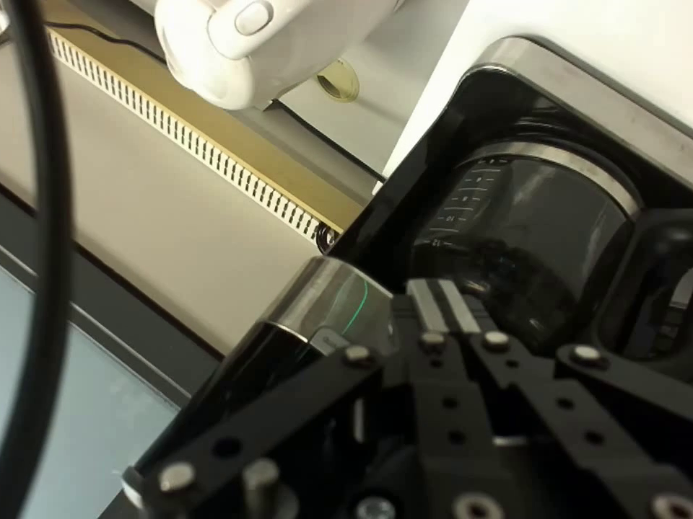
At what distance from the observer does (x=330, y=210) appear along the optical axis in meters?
0.692

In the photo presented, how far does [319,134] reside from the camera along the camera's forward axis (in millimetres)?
767

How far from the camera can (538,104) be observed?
0.340 meters

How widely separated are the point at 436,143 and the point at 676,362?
21.5 cm

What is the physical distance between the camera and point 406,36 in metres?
0.582

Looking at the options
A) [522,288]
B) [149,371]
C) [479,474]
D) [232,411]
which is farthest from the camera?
[149,371]

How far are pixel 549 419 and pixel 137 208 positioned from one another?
0.688 metres

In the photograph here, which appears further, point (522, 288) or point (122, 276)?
point (122, 276)

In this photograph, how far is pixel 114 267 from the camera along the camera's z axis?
0.664 m

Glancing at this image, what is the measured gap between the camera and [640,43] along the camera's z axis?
304 millimetres

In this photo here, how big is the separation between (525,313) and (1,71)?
0.779 meters

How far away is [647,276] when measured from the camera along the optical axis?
0.334 m

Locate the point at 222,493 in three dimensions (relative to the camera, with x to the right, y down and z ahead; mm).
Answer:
(-19, 37, 82)

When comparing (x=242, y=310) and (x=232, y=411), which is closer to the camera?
(x=232, y=411)

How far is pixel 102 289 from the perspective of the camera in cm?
65.0

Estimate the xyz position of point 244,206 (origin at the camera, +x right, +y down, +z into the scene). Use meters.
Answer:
(-0.141, -0.073, 0.729)

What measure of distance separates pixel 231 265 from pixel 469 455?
0.632 m

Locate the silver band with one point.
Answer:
(343, 300)
